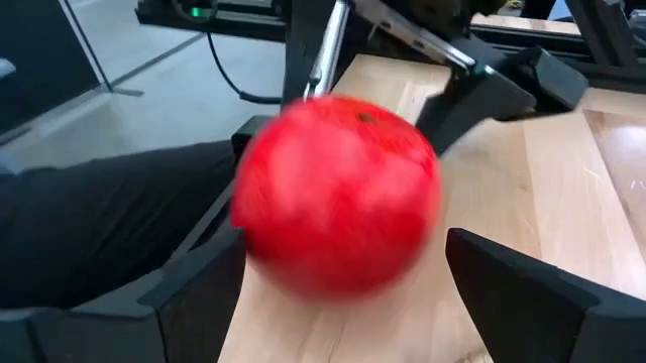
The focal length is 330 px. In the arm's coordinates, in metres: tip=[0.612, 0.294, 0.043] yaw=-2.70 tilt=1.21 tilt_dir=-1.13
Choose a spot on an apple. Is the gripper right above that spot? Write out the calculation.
Apple: pixel (336, 197)
Going straight down, the gripper lands at: (353, 237)
Offset right in the picture: about -0.006 m
Offset up in the picture: about -0.001 m
Picture right, in the arm's axes = (cos(yaw), sin(yaw)) = (cos(-2.70), sin(-2.70)) = (-0.904, -0.427)
Picture up, in the arm's axes = (-sin(yaw), cos(yaw)) = (0.427, -0.904)
Move = offset right * picture right + offset up * picture up = -0.006 * (-0.904, -0.427) + (-0.001) * (0.427, -0.904) = (0.005, 0.003) m
Goal = tip + move = (0.612, 0.294) + (0.005, 0.003) = (0.617, 0.297) m
Distance to move = sqrt(0.005^2 + 0.003^2) = 0.006 m
Lined up (within 0.02 m)? 0.006 < 0.02, so yes
